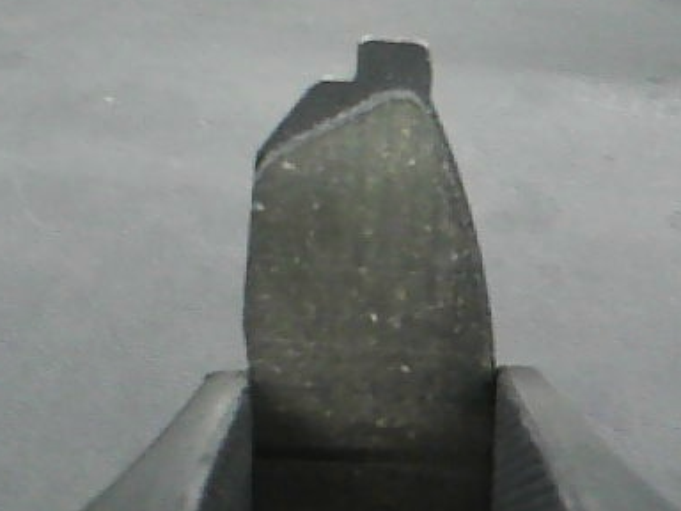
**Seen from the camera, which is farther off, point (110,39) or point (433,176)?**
point (110,39)

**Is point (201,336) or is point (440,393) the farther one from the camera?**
point (201,336)

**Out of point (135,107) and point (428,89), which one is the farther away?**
point (135,107)

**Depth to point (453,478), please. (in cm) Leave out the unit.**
13.5

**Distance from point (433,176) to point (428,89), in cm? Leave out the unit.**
1.5

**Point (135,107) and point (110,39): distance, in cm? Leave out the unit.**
12.1

